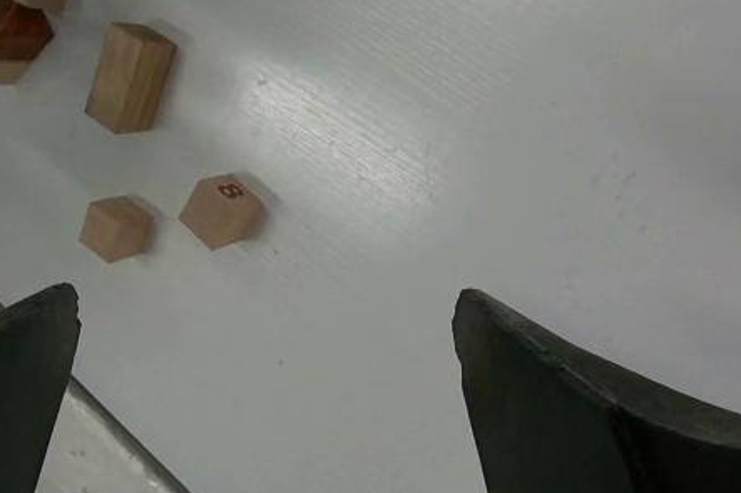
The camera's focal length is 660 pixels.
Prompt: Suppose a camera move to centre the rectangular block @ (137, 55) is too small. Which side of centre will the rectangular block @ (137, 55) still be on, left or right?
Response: left

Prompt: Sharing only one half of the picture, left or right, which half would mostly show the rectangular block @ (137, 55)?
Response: left

